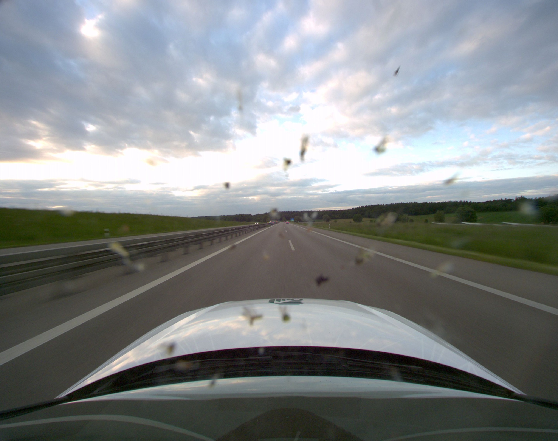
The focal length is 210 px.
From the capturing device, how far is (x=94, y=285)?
17.6ft

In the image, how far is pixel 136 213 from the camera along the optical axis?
49029 millimetres

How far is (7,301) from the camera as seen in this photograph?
15.2ft

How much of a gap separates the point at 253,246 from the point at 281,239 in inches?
199

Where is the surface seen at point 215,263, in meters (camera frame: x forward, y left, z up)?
(7.55, 2.43, -1.56)

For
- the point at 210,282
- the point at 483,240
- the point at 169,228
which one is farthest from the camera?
the point at 169,228

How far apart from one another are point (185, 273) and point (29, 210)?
3864 cm

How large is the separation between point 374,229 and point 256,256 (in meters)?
17.4

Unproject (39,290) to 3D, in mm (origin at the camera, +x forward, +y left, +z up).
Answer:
(5322, 6200, -1798)

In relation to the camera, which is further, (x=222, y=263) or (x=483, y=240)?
(x=483, y=240)

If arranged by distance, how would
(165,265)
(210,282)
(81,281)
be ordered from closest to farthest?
(210,282)
(81,281)
(165,265)

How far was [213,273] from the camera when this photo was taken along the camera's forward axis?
6.00 m

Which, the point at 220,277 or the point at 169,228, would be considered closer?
the point at 220,277

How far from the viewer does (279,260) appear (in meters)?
8.01

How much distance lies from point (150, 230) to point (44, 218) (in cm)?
1224

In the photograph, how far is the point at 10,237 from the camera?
18.5 meters

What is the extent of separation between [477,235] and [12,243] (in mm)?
32121

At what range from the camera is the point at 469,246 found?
35.9ft

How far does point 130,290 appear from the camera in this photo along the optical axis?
15.2ft

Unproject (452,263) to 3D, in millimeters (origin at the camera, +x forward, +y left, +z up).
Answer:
(7329, -5942, -1518)

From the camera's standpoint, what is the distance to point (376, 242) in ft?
46.7

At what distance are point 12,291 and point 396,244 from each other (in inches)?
592

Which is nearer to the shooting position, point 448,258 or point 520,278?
point 520,278
